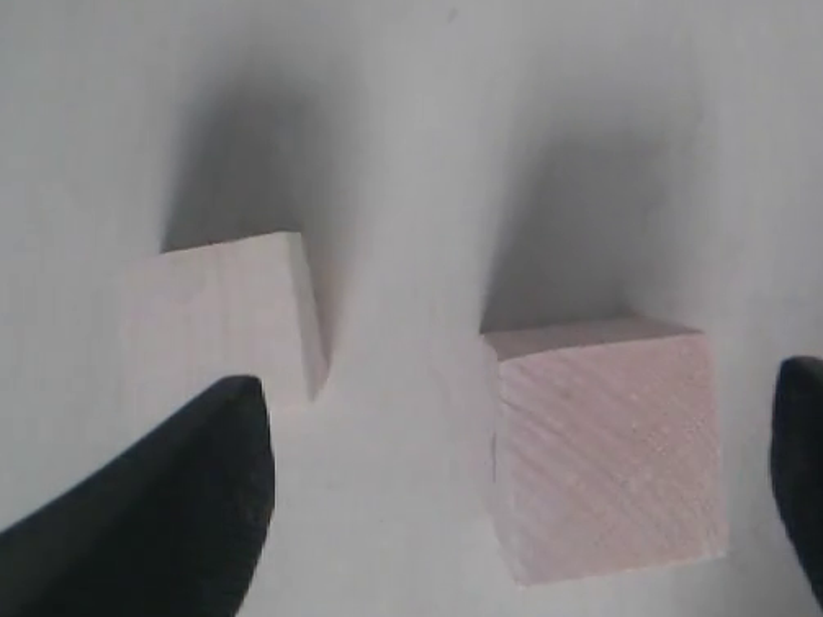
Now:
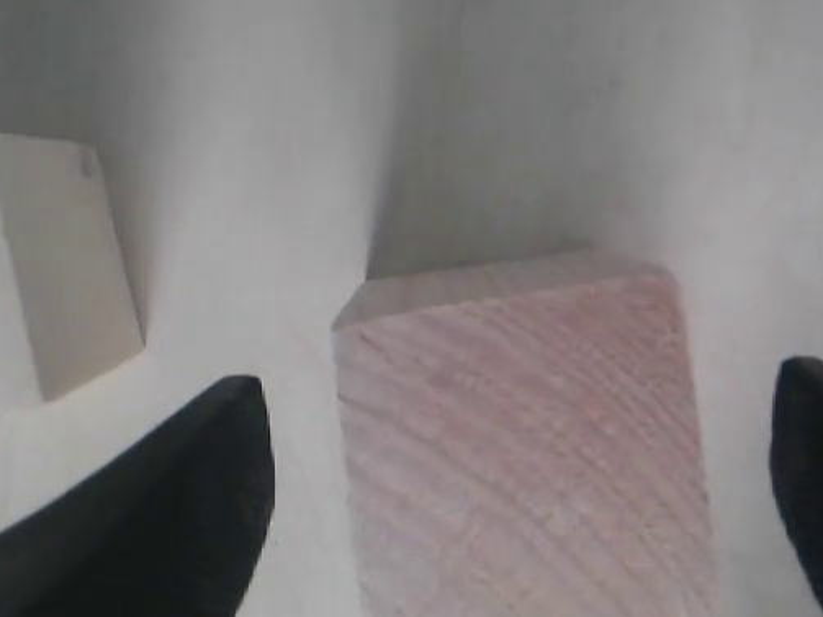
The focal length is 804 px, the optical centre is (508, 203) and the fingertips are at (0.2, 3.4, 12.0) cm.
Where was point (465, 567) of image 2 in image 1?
[577, 510]
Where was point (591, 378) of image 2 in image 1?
[654, 397]
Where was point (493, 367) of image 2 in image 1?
[596, 388]
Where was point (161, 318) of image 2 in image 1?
[340, 357]
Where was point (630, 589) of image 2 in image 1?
[674, 528]
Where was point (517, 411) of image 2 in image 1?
[610, 415]
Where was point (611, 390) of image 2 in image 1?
[666, 405]
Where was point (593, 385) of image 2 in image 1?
[655, 401]
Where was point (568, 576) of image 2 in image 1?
[637, 518]
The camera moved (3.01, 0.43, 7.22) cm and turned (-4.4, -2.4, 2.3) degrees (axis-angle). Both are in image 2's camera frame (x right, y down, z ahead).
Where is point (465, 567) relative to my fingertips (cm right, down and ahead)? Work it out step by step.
Same point in image 1: (577, 510)
Lens distortion: small
Without the rotation = (577, 510) rotated by (4.4, 2.4, -2.3) degrees = (620, 439)
Shift in x = 620 − 465 = 155 px
Pixels from centre = 620 − 508 = 112 px
Depth = (focal length × move right − pixels from centre × move ahead) / shift = (804 × 3.01 − 112 × 7.22) / 155 = (2420.04 − 808.64) / 155 = 1611.4 / 155 = 10.4 cm
Right of the camera = (x − centre x) × depth / focal length = (465 − 508) × 10.4 / 804 = -0.6 cm
Down from the camera = (y − centre y) × depth / focal length = (567 − 203) × 10.4 / 804 = 4.7 cm
Offset = (right, down, depth) − fingertips = (-0.6, 4.7, 10.4) − (0.2, 3.4, 12.0) = (-0.8, 1.3, -1.6) cm
Is that point where the fingertips would close? yes
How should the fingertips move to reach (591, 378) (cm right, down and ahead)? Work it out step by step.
Same point in image 1: (654, 397)
Lens distortion: small
Without the rotation = (654, 397) rotated by (4.4, 2.4, -2.3) degrees = (693, 328)
Shift in x = 693 − 591 = 102 px
Pixels from centre = 693 − 508 = 185 px
Depth = (focal length × move right − pixels from centre × move ahead) / shift = (804 × 3.01 − 185 × 7.22) / 102 = (2420.04 − 1335.7) / 102 = 1084.34 / 102 = 10.6 cm
Right of the camera = (x − centre x) × depth / focal length = (591 − 508) × 10.6 / 804 = 1.1 cm
Down from the camera = (y − centre y) × depth / focal length = (378 − 203) × 10.6 / 804 = 2.3 cm
Offset = (right, down, depth) − fingertips = (1.1, 2.3, 10.6) − (0.2, 3.4, 12.0) = (0.9, -1.1, -1.4) cm
Is that point where the fingertips would close? maybe
